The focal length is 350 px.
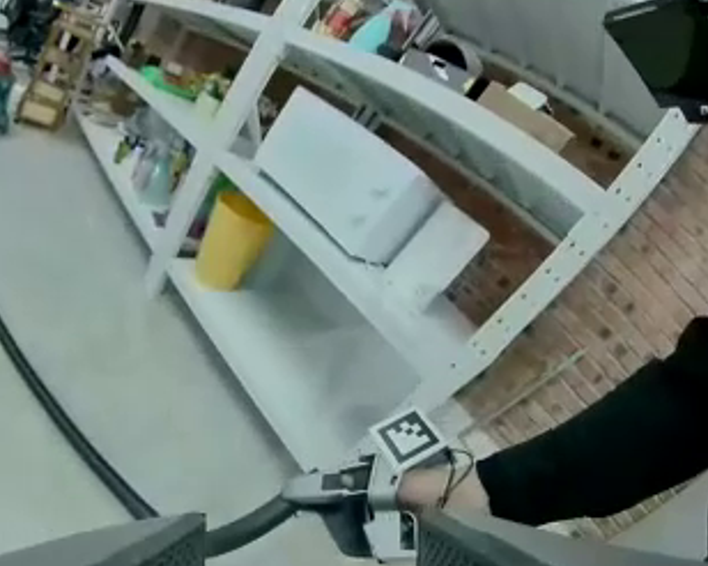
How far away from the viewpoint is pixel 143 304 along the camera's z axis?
1190mm

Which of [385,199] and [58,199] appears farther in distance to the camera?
[58,199]

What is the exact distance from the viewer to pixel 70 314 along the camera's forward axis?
37.10 inches

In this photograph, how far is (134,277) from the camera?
1.275 metres

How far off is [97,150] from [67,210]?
501mm

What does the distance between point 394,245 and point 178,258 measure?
0.850m

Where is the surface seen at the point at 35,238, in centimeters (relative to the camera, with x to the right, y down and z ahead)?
(-126.0, -23.7, 108.5)

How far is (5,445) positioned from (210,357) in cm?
72.8

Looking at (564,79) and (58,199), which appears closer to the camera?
(564,79)

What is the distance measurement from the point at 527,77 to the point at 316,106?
0.828 metres

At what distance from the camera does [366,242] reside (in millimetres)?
853

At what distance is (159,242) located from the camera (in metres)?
1.219

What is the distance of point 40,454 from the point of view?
0.570m

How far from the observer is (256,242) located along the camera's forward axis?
3.838ft

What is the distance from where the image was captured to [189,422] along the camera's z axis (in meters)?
0.928

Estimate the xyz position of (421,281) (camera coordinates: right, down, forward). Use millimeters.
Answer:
(165, -4, 855)

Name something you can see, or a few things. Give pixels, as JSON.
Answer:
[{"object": "brick wall", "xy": [621, 300]}]
